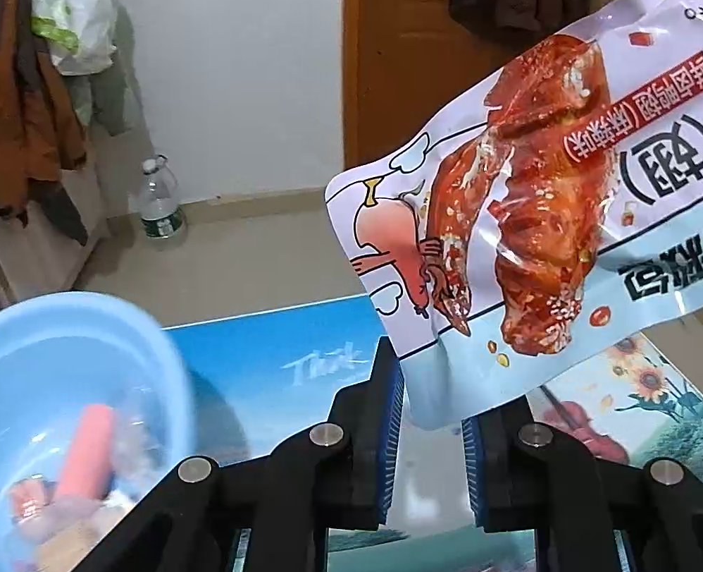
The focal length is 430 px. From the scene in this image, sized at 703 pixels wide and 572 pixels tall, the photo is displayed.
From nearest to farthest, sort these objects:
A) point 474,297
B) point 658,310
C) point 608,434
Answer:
point 658,310
point 474,297
point 608,434

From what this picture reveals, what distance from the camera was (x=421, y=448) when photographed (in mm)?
283

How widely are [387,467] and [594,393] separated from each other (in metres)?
0.287

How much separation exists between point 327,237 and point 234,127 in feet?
1.745

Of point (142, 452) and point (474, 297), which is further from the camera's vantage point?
point (142, 452)

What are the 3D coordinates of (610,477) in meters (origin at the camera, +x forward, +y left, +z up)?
(0.063, -0.045, -0.037)

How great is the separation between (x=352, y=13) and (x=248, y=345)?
1292 mm

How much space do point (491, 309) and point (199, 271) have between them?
144.7 cm

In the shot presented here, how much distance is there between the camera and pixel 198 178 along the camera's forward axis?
5.152 feet

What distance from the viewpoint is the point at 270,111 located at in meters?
1.445

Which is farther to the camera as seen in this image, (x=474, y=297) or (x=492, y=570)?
(x=492, y=570)

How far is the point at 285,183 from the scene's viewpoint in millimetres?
1634

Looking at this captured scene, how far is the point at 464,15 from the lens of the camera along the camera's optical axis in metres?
1.235

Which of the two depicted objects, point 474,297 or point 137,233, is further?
point 137,233

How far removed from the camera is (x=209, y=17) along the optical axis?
120.3 centimetres

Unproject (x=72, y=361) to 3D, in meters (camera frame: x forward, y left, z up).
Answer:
(0.279, 0.216, -0.062)

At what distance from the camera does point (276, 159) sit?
1.568 metres

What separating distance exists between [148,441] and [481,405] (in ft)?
0.681

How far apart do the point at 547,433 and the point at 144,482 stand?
0.210 m

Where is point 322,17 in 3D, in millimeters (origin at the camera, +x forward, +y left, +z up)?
(1253, 133, 887)

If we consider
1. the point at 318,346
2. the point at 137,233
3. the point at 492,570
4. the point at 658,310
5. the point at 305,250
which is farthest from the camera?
the point at 137,233

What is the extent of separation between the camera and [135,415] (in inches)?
9.84

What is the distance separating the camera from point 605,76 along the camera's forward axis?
6.3cm
